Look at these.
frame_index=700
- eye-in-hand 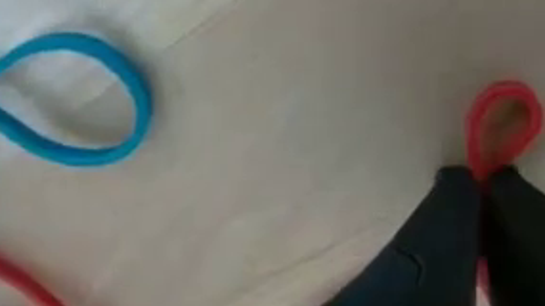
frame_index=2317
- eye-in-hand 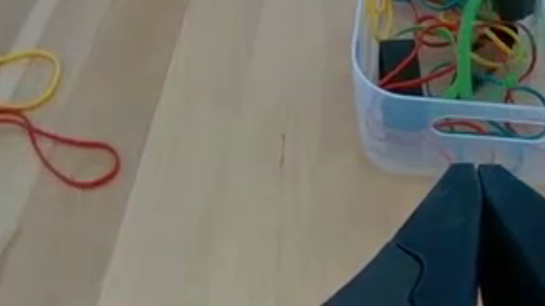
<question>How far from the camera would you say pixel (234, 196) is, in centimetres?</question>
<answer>Roughly 33.7 cm</answer>
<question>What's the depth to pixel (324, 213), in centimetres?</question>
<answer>Roughly 32.7 cm</answer>
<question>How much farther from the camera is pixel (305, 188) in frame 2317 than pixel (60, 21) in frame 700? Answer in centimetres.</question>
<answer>23.6 cm</answer>
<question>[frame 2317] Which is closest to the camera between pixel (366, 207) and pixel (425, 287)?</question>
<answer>Pixel (425, 287)</answer>
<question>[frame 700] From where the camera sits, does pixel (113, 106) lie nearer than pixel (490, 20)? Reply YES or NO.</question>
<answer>NO</answer>
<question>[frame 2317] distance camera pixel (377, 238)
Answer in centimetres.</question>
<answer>Roughly 31.7 cm</answer>
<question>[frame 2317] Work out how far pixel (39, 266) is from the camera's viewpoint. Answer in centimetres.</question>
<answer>Roughly 32.4 cm</answer>
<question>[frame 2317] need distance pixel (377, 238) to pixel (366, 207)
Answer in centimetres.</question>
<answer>Roughly 1.8 cm</answer>
